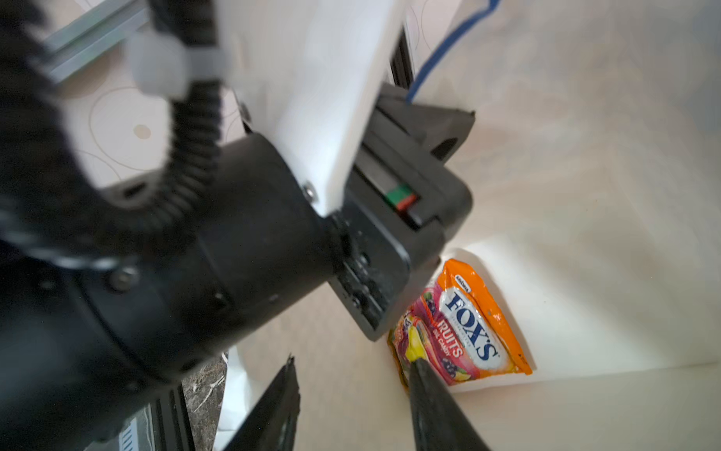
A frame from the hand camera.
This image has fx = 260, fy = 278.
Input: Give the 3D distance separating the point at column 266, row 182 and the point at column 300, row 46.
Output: 0.034m
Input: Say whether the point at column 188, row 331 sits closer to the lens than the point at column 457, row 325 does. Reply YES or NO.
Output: YES
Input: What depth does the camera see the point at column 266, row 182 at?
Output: 0.074m
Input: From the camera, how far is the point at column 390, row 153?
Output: 0.075m
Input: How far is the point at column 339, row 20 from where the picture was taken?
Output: 0.057m
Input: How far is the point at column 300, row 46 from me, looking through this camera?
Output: 0.063m
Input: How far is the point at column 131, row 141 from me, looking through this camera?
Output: 0.348m
